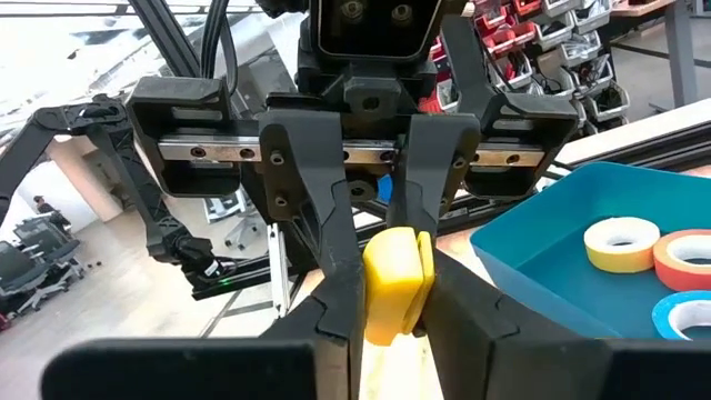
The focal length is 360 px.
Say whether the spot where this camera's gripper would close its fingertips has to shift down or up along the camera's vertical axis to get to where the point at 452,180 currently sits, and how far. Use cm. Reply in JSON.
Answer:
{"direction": "up", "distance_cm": 2.8}

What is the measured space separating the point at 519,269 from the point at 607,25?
1.92 m

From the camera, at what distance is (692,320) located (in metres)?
0.27

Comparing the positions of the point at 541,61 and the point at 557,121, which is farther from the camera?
the point at 541,61

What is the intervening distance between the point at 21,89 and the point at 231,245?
9.530ft

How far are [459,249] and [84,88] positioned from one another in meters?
5.18

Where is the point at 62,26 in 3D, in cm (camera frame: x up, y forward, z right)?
(192.1, 389.7, -320.6)

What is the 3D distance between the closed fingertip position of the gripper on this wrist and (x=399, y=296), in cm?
1.9

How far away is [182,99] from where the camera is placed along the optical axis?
13.0 cm

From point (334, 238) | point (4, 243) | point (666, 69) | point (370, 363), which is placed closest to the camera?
point (334, 238)

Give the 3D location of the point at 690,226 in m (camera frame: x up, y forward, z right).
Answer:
(-0.022, 0.338, 0.315)

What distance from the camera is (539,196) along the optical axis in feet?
1.36

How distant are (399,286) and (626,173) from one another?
0.41 m

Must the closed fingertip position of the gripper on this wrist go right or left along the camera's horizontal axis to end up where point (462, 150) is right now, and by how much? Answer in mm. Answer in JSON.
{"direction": "right", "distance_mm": 32}

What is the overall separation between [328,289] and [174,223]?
0.71 meters

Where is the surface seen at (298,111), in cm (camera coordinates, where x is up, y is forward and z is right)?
(3.3, 13.1, -2.1)

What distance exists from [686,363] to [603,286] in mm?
377

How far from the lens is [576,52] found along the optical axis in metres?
1.73

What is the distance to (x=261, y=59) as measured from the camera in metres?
4.87

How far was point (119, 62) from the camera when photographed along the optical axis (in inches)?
167.54

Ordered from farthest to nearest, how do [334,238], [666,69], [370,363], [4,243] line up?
[4,243] → [666,69] → [370,363] → [334,238]

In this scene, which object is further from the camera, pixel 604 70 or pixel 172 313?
pixel 172 313

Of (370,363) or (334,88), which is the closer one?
(334,88)

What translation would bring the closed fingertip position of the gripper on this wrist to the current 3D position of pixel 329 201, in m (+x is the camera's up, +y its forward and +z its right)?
(0.019, 0.018, -0.020)

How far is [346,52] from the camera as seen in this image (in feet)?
0.49

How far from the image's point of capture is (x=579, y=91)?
1801 mm

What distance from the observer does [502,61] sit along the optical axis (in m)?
1.89
